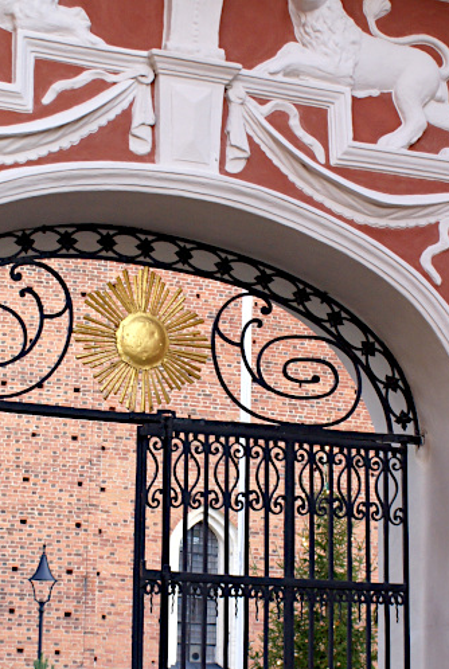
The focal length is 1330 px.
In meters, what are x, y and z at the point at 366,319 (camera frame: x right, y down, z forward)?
(0.68, -0.07, 6.46)

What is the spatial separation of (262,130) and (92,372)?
14067 mm

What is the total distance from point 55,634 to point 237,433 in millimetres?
13971

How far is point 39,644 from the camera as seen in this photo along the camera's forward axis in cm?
1845

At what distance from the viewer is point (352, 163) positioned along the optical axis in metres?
6.12

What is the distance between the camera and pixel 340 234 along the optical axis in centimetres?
599

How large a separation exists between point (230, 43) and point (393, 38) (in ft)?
2.78

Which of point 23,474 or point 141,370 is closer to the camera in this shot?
point 141,370

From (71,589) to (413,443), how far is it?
13.6 metres

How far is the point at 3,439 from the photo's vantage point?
64.3 feet

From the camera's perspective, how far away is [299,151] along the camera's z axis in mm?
6012

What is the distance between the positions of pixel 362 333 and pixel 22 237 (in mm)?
1715

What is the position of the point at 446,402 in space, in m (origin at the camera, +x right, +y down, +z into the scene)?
(1.04, 0.32, 6.22)

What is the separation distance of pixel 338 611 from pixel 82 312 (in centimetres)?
685

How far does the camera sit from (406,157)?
20.4ft

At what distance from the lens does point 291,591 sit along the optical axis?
230 inches

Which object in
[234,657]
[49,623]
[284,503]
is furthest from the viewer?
[49,623]

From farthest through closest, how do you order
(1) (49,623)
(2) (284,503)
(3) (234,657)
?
(1) (49,623)
(3) (234,657)
(2) (284,503)

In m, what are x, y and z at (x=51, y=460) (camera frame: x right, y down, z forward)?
(-2.57, 1.87, 19.70)

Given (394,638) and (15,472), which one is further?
(15,472)

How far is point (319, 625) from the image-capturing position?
474 inches

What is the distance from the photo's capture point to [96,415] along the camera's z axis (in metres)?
5.73
